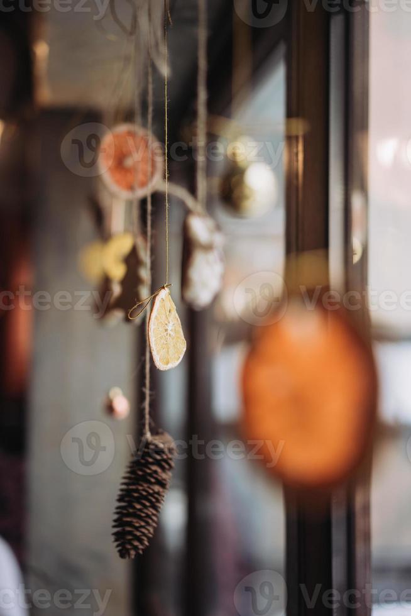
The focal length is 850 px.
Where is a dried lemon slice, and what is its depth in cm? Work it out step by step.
Location: (165, 332)
Edge pixels: (162, 288), (168, 369)
Span in pixels = sqrt((168 - 162)^2 + (369 - 288)^2) = 81 px
Real span: about 5.0 cm
Distance from the camera = focal length * real span / span in pixels = 850 * 5.0 / 81 = 52.5 cm
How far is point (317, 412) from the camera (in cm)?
72.0
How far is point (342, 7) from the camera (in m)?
0.69
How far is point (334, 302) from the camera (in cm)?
69.5
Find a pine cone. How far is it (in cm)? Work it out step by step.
Location: (142, 495)
Edge pixels: (124, 557), (161, 430)
Span in pixels = sqrt((161 - 124)^2 + (557 - 430)^2) = 132 px
Real span: about 8.9 cm
Distance from the camera = focal length * real span / span in pixels = 850 * 8.9 / 132 = 57.3 cm
